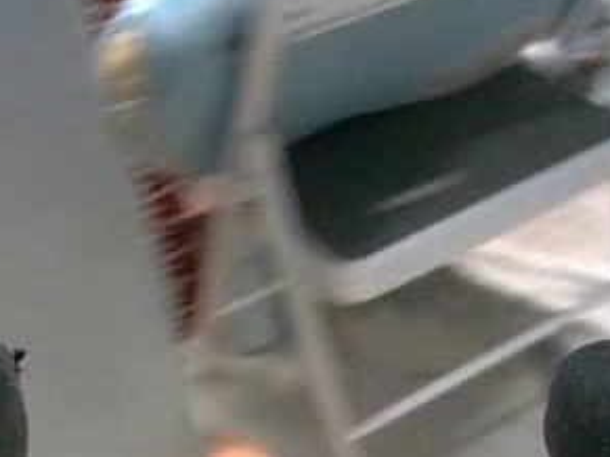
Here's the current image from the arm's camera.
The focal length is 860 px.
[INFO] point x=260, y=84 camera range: 68 cm.
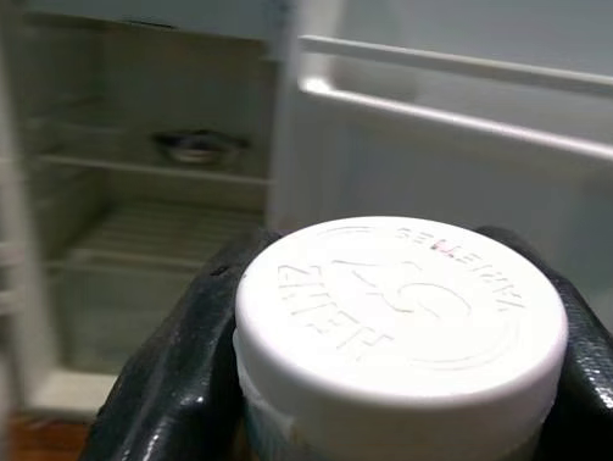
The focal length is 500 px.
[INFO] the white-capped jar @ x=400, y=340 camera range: 6 cm.
